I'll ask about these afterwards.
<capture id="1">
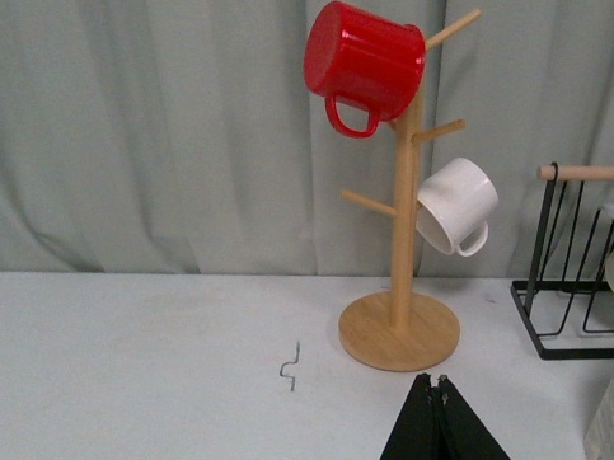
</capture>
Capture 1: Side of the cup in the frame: right.
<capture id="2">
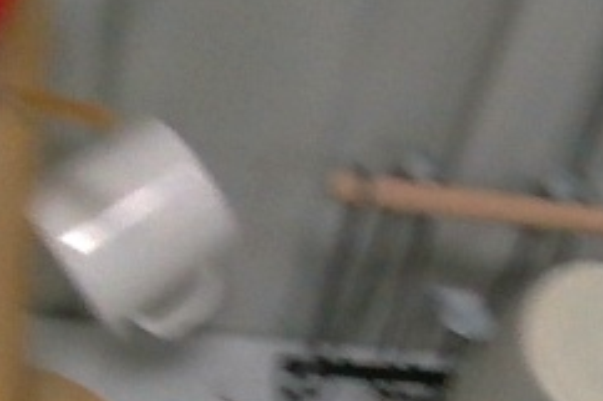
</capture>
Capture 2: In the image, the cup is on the left.
